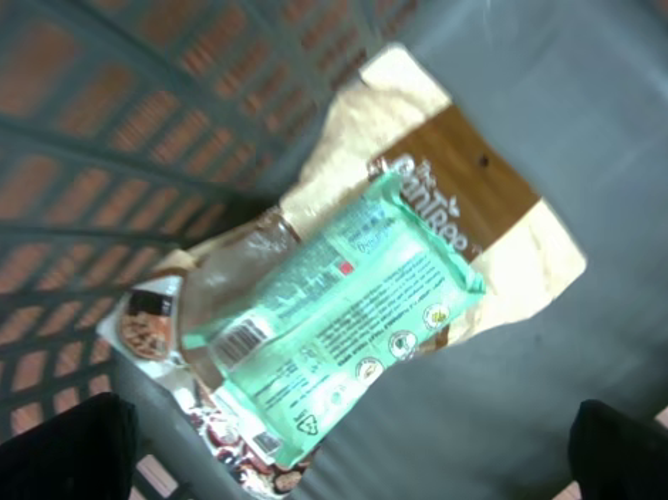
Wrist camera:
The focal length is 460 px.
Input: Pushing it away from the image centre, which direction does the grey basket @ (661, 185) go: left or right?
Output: right
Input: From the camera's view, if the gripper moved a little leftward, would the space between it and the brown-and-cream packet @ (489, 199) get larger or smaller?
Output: larger
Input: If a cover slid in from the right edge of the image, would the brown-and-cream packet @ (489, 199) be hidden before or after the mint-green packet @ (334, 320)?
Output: before
